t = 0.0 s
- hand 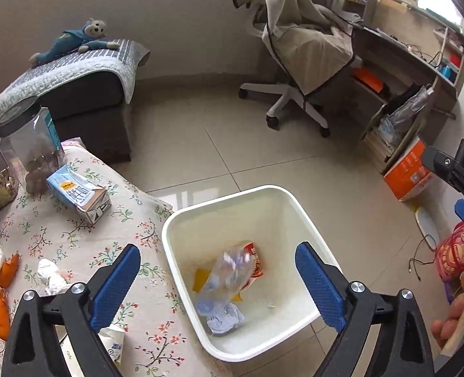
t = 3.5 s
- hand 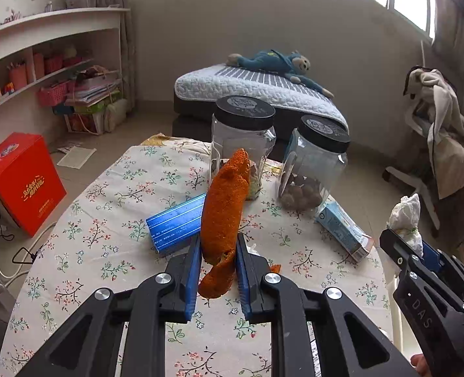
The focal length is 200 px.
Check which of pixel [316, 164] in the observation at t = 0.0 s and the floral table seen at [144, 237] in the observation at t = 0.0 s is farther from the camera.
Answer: Pixel [316, 164] in the observation at t = 0.0 s is the farther one.
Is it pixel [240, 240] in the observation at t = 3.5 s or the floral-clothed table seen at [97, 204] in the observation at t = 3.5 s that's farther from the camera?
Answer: The floral-clothed table seen at [97, 204] in the observation at t = 3.5 s, I'd say.
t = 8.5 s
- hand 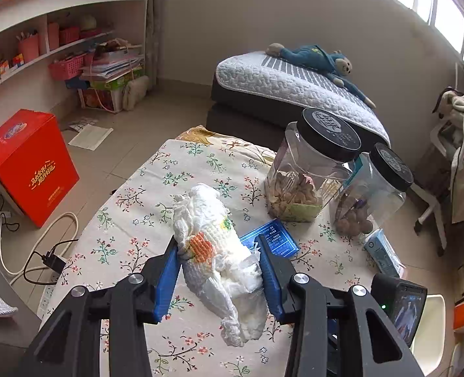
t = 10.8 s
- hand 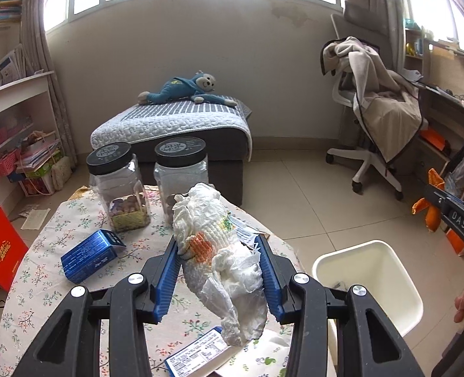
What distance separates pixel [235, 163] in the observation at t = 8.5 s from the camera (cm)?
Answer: Approximately 37.7 centimetres.
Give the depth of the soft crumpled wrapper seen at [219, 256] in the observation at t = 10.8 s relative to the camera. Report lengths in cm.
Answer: 9.7 centimetres.
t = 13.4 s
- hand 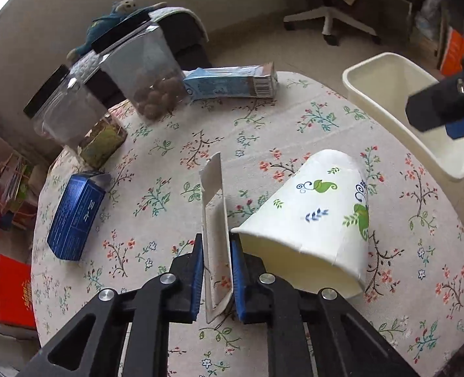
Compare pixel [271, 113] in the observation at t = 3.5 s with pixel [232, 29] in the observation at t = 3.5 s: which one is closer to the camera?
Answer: Looks like pixel [271, 113] in the observation at t = 3.5 s.
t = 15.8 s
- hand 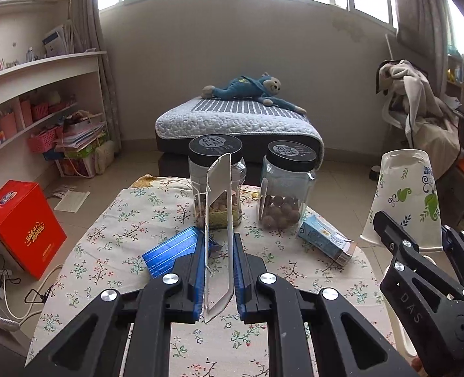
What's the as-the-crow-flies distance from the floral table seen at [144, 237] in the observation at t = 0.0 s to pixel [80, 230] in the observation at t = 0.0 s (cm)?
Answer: I get 10.5 centimetres.
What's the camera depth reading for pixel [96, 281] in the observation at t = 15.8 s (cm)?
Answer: The camera is 26.9 centimetres from pixel [96, 281] in the observation at t = 15.8 s.
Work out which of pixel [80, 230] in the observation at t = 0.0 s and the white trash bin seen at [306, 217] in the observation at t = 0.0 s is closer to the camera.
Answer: Should be pixel [80, 230] in the observation at t = 0.0 s.
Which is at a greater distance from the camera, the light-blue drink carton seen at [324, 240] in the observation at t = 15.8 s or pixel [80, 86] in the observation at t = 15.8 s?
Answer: Pixel [80, 86] in the observation at t = 15.8 s is further away.
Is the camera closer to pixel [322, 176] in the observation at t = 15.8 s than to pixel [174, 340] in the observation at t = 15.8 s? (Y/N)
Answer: N
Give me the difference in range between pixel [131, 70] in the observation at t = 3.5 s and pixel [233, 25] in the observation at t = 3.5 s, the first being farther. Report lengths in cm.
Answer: My estimate is 17.5 centimetres.
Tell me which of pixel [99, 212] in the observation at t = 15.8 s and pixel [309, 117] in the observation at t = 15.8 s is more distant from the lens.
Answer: Pixel [309, 117] in the observation at t = 15.8 s is further away.
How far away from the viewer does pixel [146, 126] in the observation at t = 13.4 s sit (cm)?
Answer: 27.9 centimetres or so.
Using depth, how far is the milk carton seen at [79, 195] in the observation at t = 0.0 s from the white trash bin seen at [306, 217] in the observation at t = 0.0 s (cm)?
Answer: The distance is about 35.2 centimetres.
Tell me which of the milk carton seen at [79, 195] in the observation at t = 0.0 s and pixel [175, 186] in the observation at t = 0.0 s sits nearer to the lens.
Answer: The milk carton seen at [79, 195] in the observation at t = 0.0 s is closer.
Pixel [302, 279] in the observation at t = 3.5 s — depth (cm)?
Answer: Roughly 26.7 centimetres from the viewpoint.
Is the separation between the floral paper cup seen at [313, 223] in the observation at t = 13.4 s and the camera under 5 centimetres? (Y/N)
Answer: N
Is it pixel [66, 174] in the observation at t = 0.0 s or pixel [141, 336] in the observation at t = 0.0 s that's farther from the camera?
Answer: Pixel [66, 174] in the observation at t = 0.0 s is further.
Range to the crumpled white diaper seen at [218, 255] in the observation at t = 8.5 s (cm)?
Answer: I'd say 9.2 centimetres.
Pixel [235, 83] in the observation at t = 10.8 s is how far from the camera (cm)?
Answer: The camera is 106.8 centimetres from pixel [235, 83] in the observation at t = 10.8 s.
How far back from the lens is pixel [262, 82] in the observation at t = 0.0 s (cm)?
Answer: Close to 120.9 centimetres.
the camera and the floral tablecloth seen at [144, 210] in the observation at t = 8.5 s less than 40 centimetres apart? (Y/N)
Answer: Y
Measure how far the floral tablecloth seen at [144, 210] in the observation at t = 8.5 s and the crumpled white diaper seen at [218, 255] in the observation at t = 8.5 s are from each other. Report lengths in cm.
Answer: The distance is about 23.6 centimetres.
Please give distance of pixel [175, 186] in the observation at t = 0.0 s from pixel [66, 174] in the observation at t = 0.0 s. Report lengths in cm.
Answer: Close to 40.2 centimetres.
